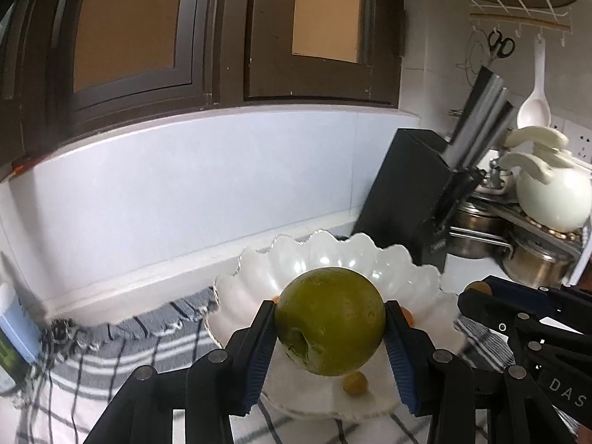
If pixel rows were numbered from the bottom of the photo upward, which of the green apple or the black knife block located at (407,194) would sit on a lower-numbered row? Answer: the green apple
Moving straight at a fixed speed, which of the black knife block located at (407,194) or the green apple would take the camera more seconds to touch? Answer: the black knife block
If this scene were split into depth-ordered layers for compositing, would the layer for the green apple sit below the layer for the black knife block located at (407,194)? Answer: no
To get the black knife block located at (407,194) more centred, should the arm rotate the camera a bit left? Answer: no
